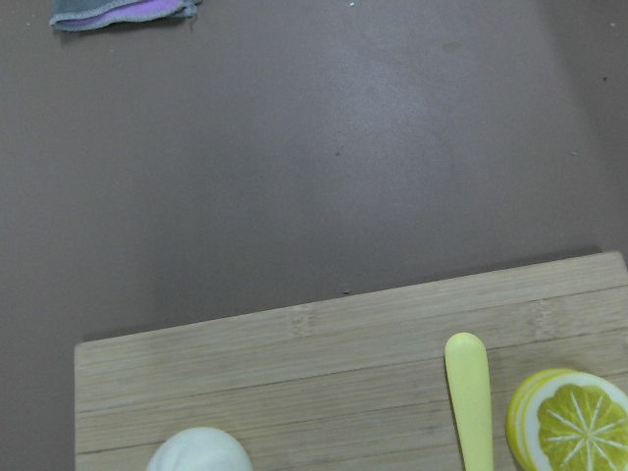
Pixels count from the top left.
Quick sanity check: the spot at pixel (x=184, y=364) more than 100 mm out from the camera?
Yes.

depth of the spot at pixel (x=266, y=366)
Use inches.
It's 10.4 in away.

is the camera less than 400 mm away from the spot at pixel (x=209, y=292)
Yes.

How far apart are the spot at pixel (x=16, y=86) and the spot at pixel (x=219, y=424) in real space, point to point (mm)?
It comes to 310 mm.

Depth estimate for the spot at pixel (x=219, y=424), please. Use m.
Roughly 0.259 m.

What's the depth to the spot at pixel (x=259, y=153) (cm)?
It's roughly 32.0 cm from the lens.

